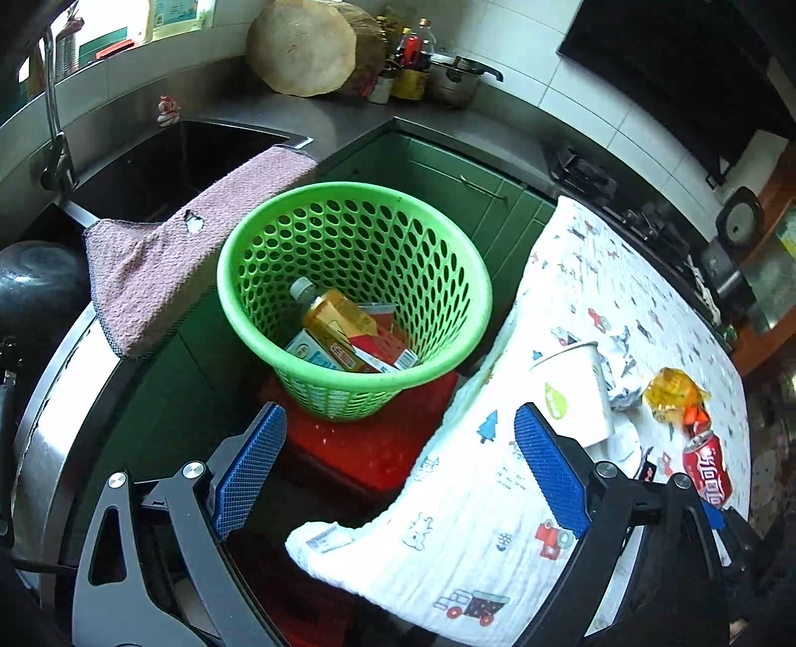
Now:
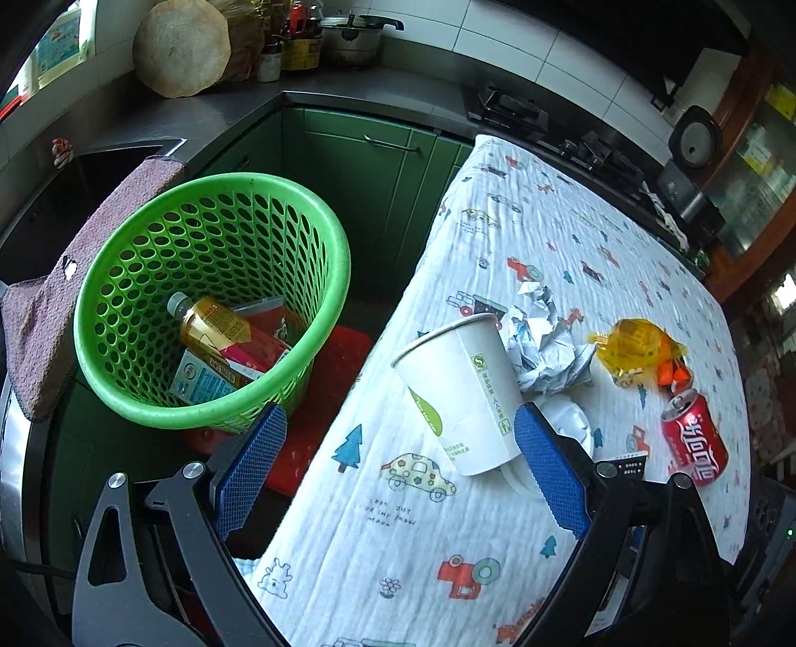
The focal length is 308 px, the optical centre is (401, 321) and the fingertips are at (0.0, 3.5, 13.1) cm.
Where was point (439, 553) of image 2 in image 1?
[539, 516]
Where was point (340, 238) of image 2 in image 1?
[482, 269]
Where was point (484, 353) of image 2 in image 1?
[596, 367]
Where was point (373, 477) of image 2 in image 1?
[503, 450]
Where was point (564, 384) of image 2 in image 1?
[630, 404]
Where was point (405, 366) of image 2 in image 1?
[544, 368]
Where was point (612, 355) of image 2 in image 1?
[653, 395]
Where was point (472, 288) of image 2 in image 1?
[566, 326]
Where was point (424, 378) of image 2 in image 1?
[559, 377]
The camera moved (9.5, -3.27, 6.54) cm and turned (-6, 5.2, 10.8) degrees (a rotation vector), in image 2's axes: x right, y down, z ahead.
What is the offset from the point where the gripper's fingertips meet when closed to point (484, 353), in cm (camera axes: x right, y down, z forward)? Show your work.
Match in image 1: (596, 367)
Lens distortion: too large to triangulate
Depth ≈ 16.7 cm
Right of the camera ≈ 4.7 cm
Down from the camera ≈ 1.8 cm
From the fingertips = (right, down, depth) - fingertips = (4.7, 1.8, 16.7) - (0.0, 3.5, 13.1) = (4.7, -1.7, 3.6) cm
Would the fingertips close on that exact spot? no
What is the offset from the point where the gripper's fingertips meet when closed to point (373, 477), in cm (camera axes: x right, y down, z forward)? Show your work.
Match in image 1: (503, 450)
Lens distortion: too large to triangulate
Depth ≈ 17.4 cm
Right of the camera ≈ -1.7 cm
Down from the camera ≈ 9.7 cm
From the fingertips = (right, down, depth) - fingertips = (-1.7, 9.7, 17.4) - (0.0, 3.5, 13.1) = (-1.7, 6.2, 4.3) cm
Would the fingertips close on that exact spot? no
